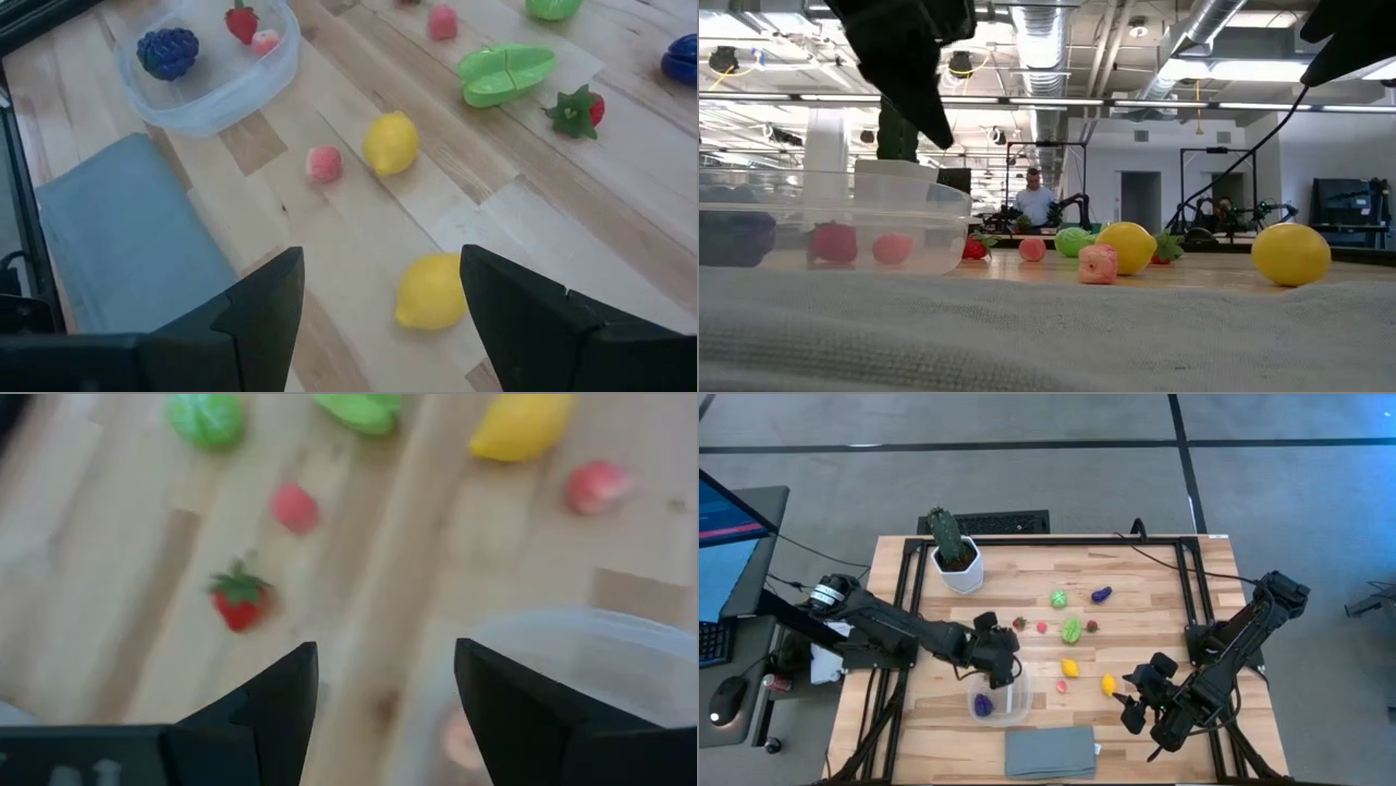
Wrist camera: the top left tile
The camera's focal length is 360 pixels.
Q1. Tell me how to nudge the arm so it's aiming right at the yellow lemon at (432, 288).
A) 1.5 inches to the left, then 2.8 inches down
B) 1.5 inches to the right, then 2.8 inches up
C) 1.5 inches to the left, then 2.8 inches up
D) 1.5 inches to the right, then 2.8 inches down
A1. D) 1.5 inches to the right, then 2.8 inches down

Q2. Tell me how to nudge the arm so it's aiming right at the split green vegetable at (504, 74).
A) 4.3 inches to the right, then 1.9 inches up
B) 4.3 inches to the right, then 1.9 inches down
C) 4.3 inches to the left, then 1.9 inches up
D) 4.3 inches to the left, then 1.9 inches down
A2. A) 4.3 inches to the right, then 1.9 inches up

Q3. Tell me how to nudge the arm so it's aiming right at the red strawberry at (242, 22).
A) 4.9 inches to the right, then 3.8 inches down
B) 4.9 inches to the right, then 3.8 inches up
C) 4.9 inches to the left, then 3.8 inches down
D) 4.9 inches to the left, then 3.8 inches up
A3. D) 4.9 inches to the left, then 3.8 inches up

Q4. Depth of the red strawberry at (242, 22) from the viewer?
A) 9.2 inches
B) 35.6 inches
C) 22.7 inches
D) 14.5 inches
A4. D) 14.5 inches

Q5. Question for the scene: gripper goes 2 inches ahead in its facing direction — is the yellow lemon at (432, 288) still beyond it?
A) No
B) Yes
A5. B) Yes

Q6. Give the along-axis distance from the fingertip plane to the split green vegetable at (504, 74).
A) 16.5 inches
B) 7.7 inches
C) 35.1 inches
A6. B) 7.7 inches

